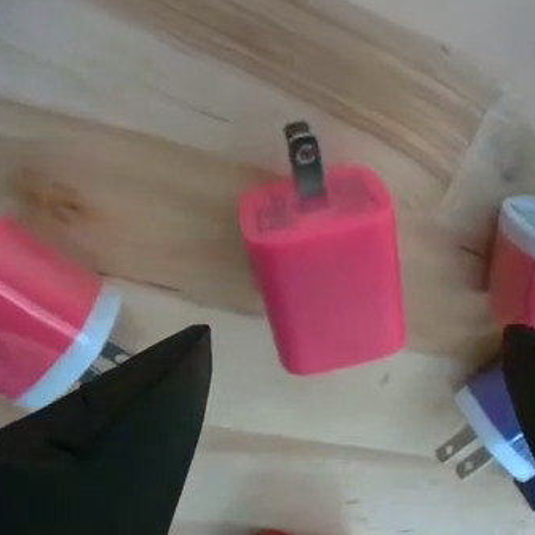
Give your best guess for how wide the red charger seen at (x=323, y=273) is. 0.031 m
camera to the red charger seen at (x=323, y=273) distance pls 0.109 m
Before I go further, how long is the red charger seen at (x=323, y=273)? 0.060 m
